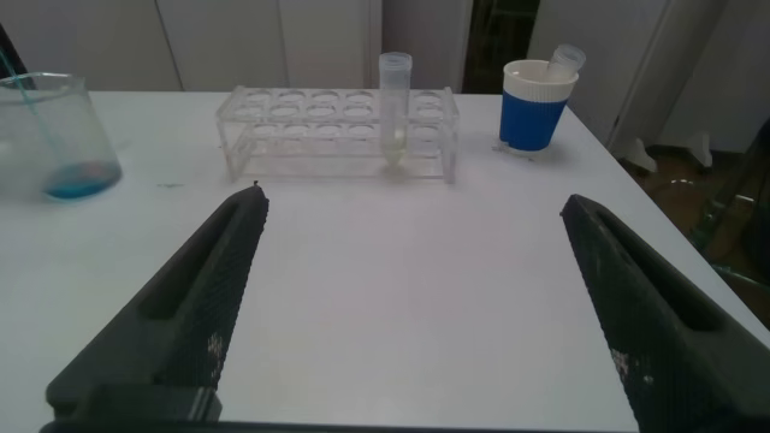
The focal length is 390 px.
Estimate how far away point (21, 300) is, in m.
0.294
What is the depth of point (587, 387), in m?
0.243
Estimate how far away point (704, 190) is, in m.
1.578
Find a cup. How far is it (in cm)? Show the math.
Position in the image: (60, 164)
Edge pixels: (60, 75), (60, 199)
Apparent span = 199 - 75 = 124 px
Physical span ≈ 12.2 cm
Depth = focal length × physical span / apparent span = 390 × 12.2 / 124 = 38.4 cm
